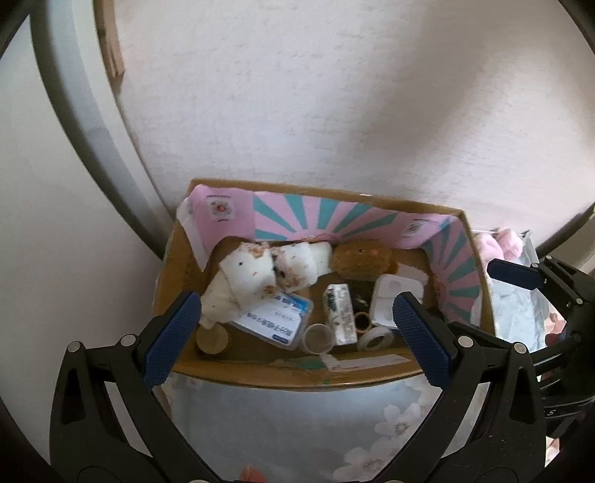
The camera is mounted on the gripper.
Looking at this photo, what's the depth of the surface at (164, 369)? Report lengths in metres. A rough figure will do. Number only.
0.07

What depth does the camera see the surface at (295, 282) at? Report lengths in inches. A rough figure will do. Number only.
11

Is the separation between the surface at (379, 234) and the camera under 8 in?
No.

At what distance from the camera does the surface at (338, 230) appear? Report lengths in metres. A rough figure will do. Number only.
0.30

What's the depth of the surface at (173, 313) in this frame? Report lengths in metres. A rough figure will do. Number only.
0.08

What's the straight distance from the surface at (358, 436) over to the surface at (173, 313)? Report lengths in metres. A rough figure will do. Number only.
0.29

